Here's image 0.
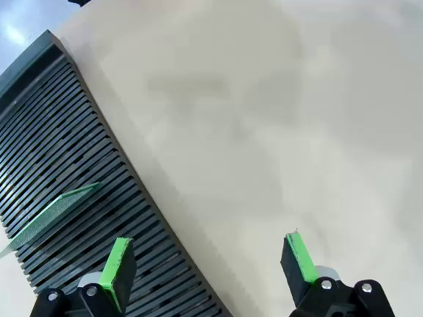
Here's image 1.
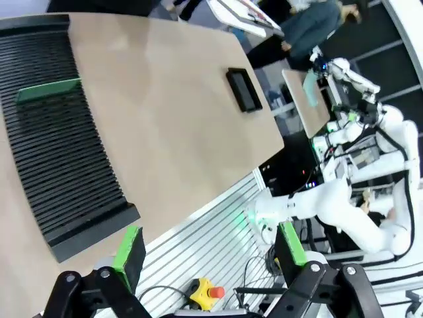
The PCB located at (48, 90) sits thirty-five centimetres from the camera.
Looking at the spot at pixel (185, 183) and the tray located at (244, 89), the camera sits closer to the spot at pixel (185, 183).
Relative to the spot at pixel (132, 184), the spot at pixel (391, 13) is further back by two hundred twenty-five centimetres.
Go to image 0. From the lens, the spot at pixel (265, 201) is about twenty-four centimetres away.
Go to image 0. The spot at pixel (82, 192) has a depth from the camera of twenty-three centimetres.
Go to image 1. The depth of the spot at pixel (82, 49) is forty-six centimetres.
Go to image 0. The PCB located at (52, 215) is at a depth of twenty-three centimetres.
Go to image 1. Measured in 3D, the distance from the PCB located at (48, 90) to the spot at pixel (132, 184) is twenty-six centimetres.
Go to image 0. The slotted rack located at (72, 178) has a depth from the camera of twenty-four centimetres.
